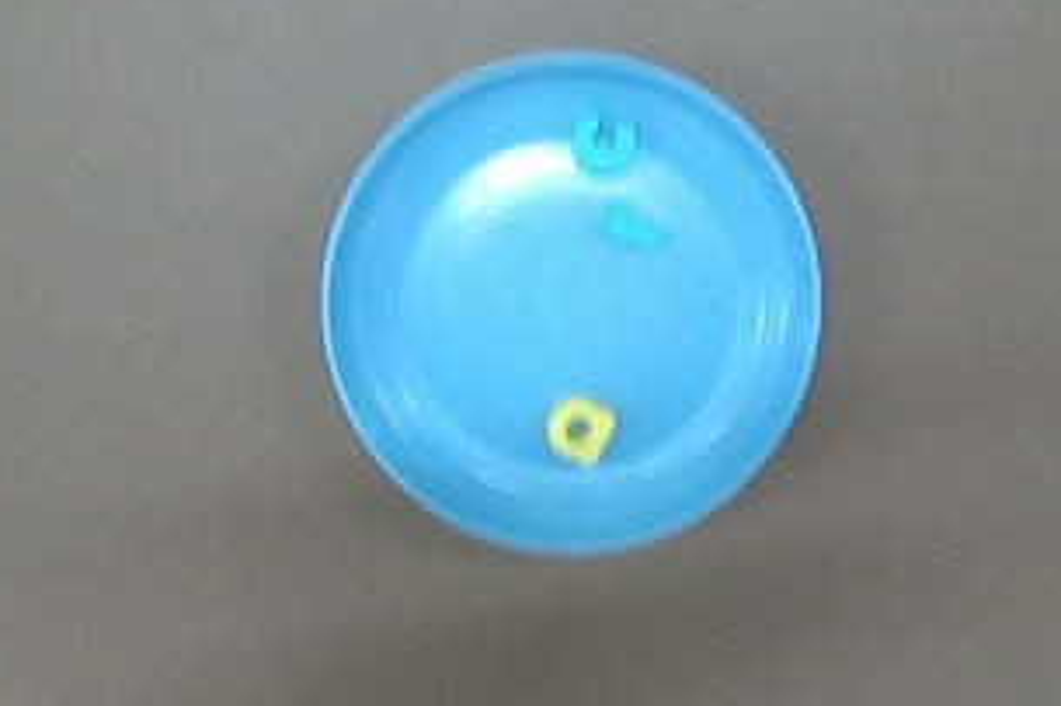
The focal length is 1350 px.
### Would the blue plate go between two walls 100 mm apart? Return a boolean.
false

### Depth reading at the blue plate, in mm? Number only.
554

